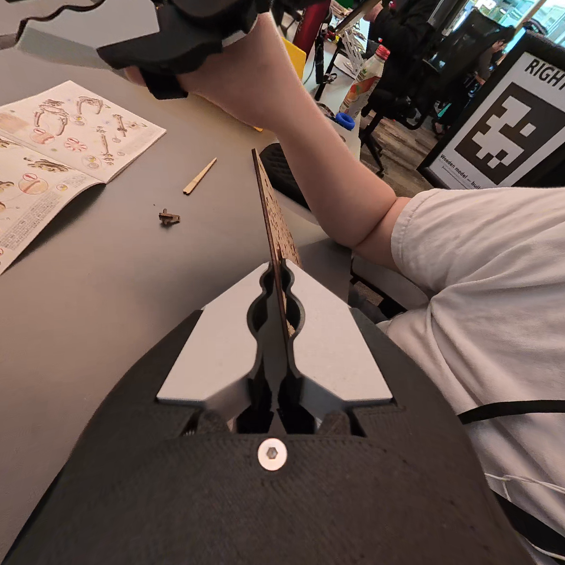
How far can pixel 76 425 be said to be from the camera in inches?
7.07

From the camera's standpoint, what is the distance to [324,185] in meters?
0.290

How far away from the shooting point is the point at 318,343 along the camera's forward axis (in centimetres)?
8.0

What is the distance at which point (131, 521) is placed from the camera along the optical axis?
0.135ft

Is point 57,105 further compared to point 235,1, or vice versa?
point 57,105

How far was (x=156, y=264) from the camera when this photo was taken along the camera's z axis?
26.8 centimetres

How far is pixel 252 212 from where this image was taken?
0.371 m

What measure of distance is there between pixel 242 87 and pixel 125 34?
0.074 metres

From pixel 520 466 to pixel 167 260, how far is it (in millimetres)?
373

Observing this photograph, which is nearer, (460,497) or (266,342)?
(460,497)

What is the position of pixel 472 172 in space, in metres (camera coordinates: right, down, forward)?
(0.490, -0.285, 0.636)

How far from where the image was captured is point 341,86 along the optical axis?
0.966 meters

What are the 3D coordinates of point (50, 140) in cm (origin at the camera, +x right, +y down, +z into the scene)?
(-27.6, -16.9, 28.9)

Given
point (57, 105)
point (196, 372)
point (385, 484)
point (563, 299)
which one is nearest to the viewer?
point (385, 484)

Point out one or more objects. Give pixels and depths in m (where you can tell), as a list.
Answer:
- thin wooden sheet (274, 214)
- open instruction booklet (52, 151): 0.282 m
- grey table (93, 308): 0.222 m

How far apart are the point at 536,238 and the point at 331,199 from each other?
201 mm

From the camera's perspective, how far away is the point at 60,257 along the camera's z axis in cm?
23.3

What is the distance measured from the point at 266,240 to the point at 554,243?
0.969 feet
